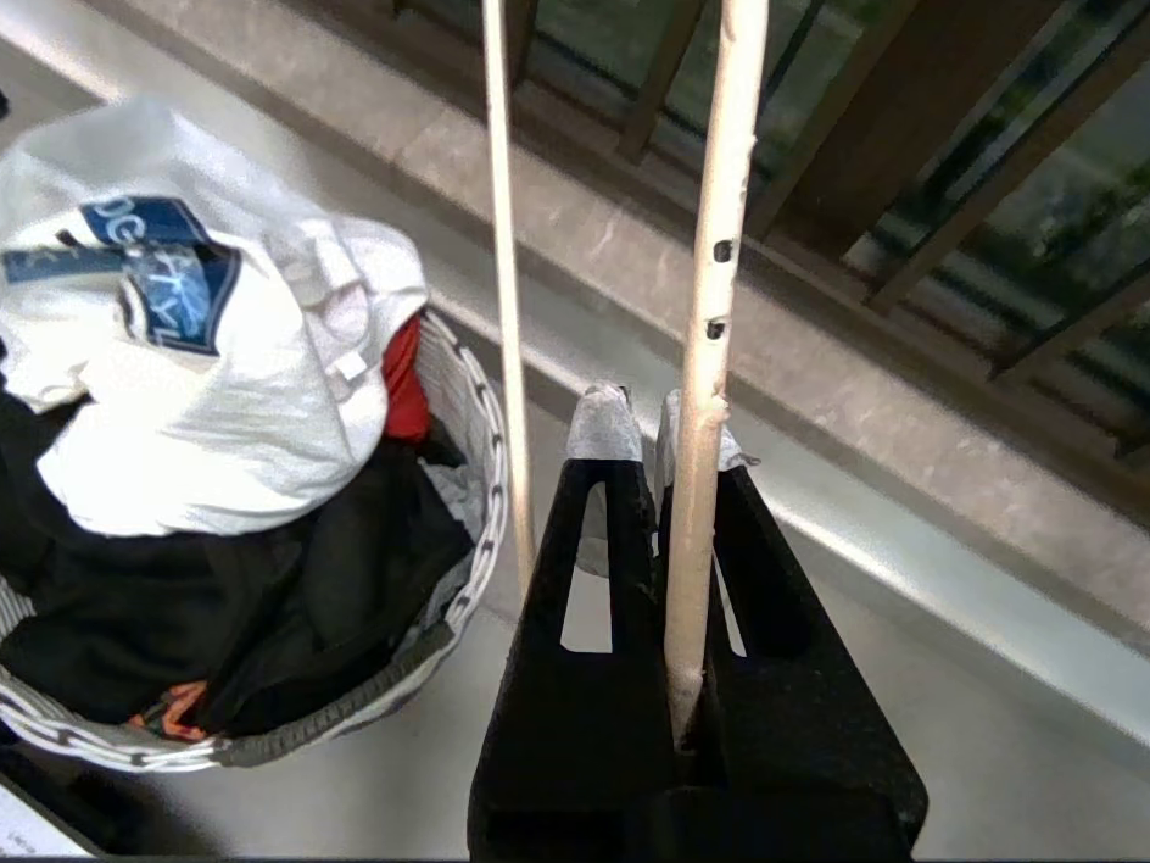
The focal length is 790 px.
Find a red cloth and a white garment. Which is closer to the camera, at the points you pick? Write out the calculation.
Red cloth: at (406, 394), depth ≈ 57.4 cm
White garment: at (216, 315), depth ≈ 38.1 cm
Comparison: 38.1 < 57.4
Closer to the camera: white garment
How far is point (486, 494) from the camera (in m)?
0.524
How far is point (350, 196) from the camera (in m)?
0.768
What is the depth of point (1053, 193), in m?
0.545
